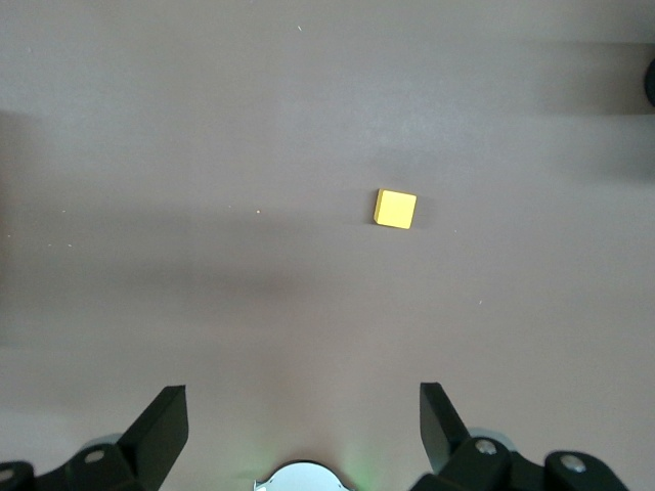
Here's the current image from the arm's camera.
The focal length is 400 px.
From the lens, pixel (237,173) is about 613 mm away.
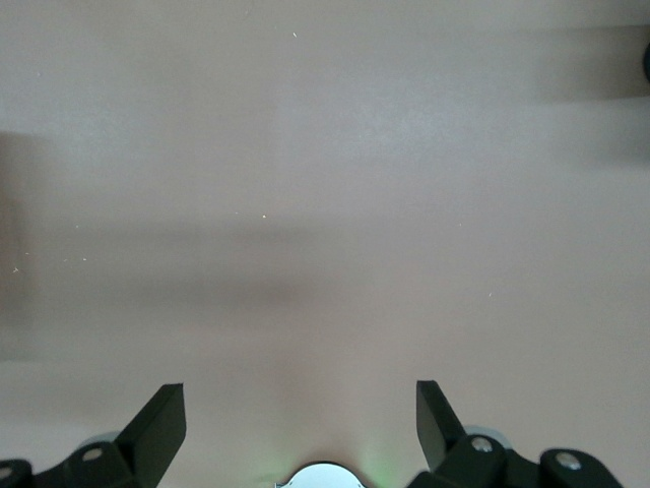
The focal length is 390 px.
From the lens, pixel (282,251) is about 644 mm away.
